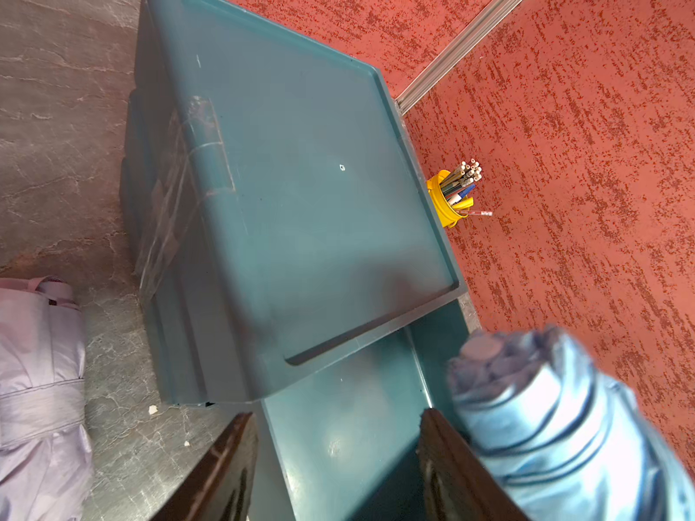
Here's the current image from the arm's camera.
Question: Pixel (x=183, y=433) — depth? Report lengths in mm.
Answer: 271 mm

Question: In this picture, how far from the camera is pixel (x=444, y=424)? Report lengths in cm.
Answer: 9 cm

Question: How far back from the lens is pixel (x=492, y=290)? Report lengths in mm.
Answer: 736 mm

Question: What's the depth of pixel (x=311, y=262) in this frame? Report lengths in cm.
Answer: 15 cm

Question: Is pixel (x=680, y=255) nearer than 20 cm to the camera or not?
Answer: No

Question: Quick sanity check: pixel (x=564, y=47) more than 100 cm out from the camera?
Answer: No

